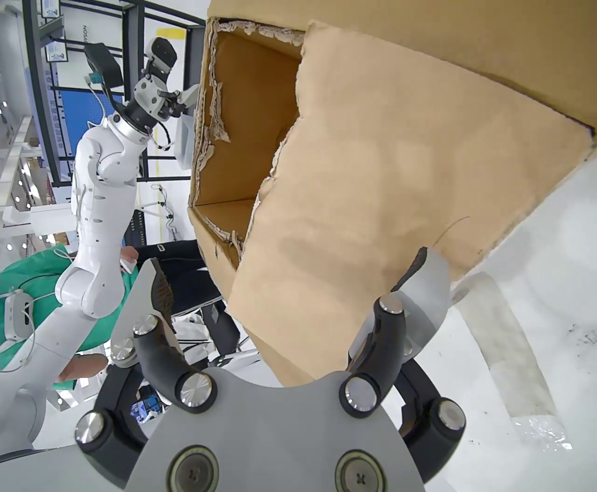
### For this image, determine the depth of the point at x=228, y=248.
0.29 metres.

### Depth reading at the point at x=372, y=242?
0.14 metres.

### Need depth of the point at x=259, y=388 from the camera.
0.06 metres.

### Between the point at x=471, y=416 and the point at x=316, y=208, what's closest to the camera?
The point at x=316, y=208.

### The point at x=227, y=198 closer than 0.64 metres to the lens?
Yes.

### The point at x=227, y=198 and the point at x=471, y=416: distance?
0.45 metres.

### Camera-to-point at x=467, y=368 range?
0.25 metres.

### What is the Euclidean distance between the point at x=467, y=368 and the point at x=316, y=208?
0.27 metres.

